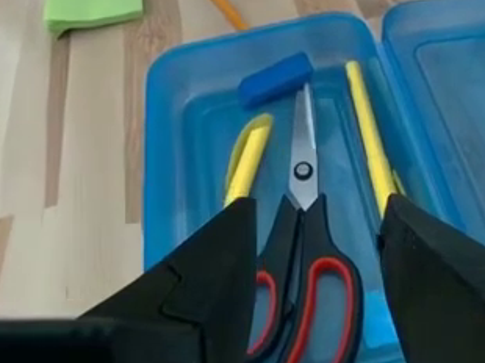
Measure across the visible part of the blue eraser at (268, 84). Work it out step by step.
Physical size ≈ 4.9 cm
Edge pixels: (241, 98), (310, 65)
Apparent size = √((310 − 241)² + (98 − 65)²) = 76 px
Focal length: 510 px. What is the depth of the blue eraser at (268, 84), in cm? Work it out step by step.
Distance = focal length × physical size / apparent size = 510 × 4.9 / 76 = 32.9 cm
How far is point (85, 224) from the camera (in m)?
0.307
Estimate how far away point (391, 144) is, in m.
0.288
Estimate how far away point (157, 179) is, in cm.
28.9
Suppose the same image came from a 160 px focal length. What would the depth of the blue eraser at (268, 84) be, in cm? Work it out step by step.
Distance = focal length × physical size / apparent size = 160 × 4.9 / 76 = 10.3 cm
